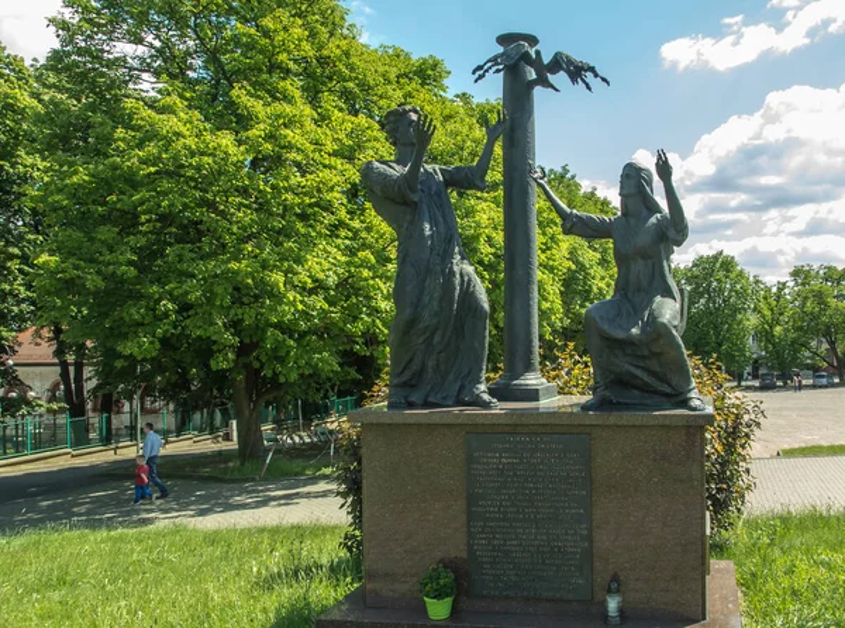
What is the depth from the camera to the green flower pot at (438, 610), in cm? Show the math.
Edge pixels: (423, 599), (454, 599)
Physical size parallel to the image plane: about 20.3 cm
Apparent size = 454 - 423 = 31 px
Focal length: about 810 px
Distance from the camera = focal length * physical size / apparent size = 810 * 20.3 / 31 = 530.4 cm
